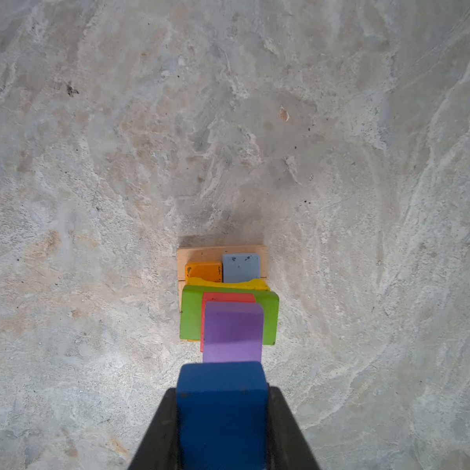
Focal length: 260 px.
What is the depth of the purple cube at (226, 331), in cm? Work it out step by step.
Physical size ≈ 3.1 cm
Edges: (204, 331), (262, 333)
Apparent size = √((262 - 204)² + (333 - 331)²) = 58 px
Distance from the camera = focal length · physical size / apparent size = 260 · 3.1 / 58 = 13.9 cm
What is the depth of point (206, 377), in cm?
9.7
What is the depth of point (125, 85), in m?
0.22
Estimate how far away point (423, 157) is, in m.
0.23
